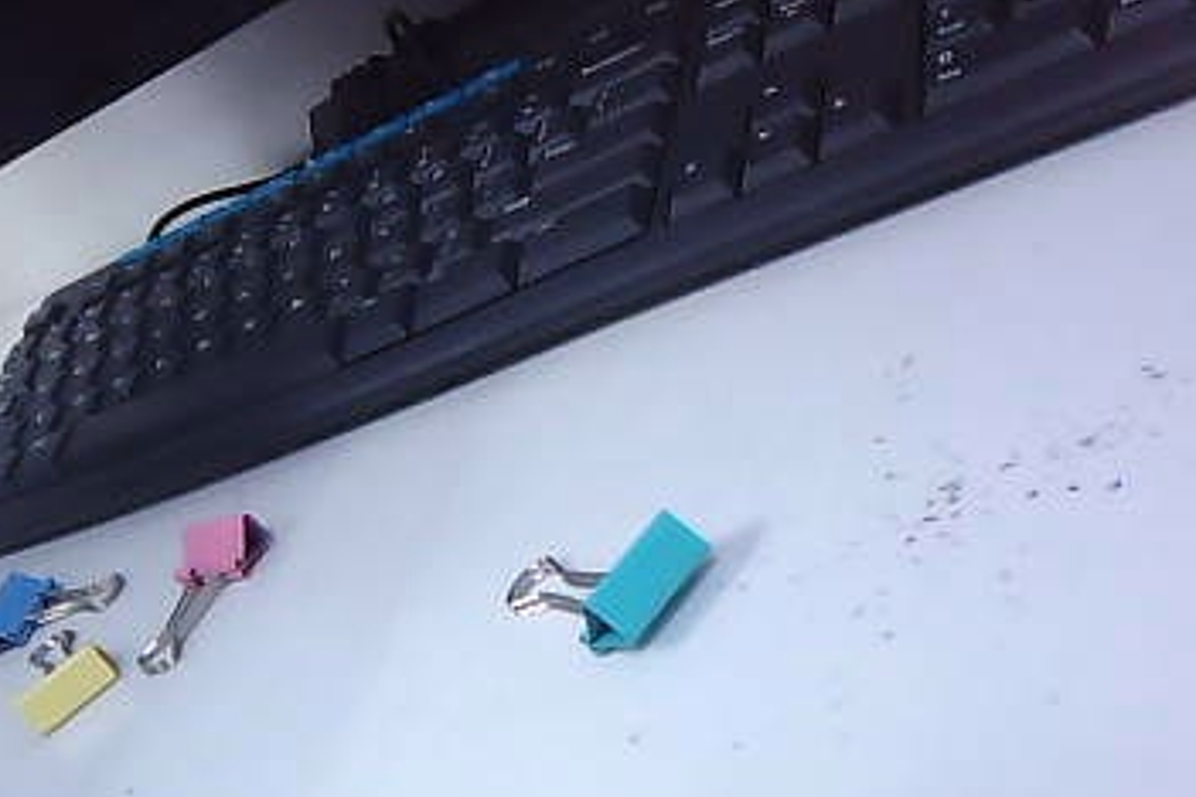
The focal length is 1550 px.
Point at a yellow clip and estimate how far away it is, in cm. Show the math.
Pixel: (83, 676)
Opposite edges: (27, 722), (106, 657)
Apparent size = √((106 − 27)² + (722 − 657)²) = 102 px
Physical size ≈ 2.6 cm
Distance = focal length × physical size / apparent size = 1550 × 2.6 / 102 = 39.5 cm
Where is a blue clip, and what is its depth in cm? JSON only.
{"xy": [628, 597], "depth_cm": 28.3}
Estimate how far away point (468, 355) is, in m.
0.404
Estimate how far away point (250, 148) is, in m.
0.682
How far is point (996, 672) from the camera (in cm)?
23.5
